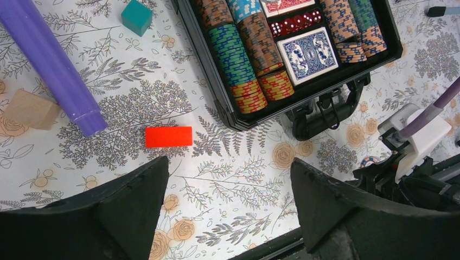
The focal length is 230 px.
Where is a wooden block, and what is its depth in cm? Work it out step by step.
Location: (31, 110)
Opposite edges: (26, 125), (38, 95)
Apparent size = √((38 − 26)² + (125 − 95)²) = 32 px
Physical size ≈ 3.0 cm
Distance from the camera = focal length × physical size / apparent size = 230 × 3.0 / 32 = 21.6 cm
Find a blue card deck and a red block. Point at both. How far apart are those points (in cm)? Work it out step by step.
Blue card deck: at (305, 50), depth ≈ 33.6 cm
Red block: at (161, 136), depth ≈ 27.5 cm
Difference across the image ≈ 22.7 cm
Depth difference = 33.6 − 27.5 = 6.1 cm
Distance = √(difference across the image² + depth difference²) = √(22.7² + 6.1²) = 23.5 cm
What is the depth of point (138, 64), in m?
0.283
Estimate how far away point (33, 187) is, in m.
0.244
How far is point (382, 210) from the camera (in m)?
0.065
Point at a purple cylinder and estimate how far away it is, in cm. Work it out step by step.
Location: (23, 21)
Opposite edges: (38, 73), (66, 55)
Apparent size = √((66 − 38)² + (73 − 55)²) = 33 px
Physical size ≈ 3.1 cm
Distance from the camera = focal length × physical size / apparent size = 230 × 3.1 / 33 = 21.6 cm
